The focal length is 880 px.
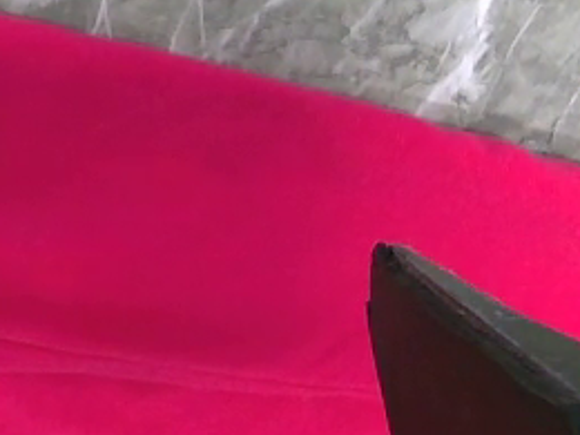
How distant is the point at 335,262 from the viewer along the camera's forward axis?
9.98 inches

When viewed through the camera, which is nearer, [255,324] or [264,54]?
[264,54]

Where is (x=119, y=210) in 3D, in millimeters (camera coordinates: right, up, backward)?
(-44, 2, -222)

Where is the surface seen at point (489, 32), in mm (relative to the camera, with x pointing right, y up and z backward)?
(54, 52, -250)

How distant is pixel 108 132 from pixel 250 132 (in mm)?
38

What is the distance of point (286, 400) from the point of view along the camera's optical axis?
268mm

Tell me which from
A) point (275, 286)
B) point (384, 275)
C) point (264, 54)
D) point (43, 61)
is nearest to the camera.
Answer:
point (384, 275)

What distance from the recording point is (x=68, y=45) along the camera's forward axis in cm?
20.2

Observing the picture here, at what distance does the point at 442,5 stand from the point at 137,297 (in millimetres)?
114

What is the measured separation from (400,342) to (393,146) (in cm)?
11.9

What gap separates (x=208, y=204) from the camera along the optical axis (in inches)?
9.11

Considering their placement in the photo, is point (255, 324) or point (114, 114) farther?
point (255, 324)

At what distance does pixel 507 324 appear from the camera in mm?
111

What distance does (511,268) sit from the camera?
10.95 inches

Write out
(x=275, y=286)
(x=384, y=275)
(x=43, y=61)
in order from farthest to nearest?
(x=275, y=286) → (x=43, y=61) → (x=384, y=275)

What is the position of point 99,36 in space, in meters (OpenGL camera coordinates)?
(-0.046, 0.044, -0.205)

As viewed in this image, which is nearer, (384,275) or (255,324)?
(384,275)

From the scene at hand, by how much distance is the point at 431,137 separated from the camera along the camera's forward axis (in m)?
0.252

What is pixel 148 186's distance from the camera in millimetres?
223

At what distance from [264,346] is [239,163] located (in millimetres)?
57

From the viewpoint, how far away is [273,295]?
0.250 meters

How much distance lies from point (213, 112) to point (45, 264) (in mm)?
58
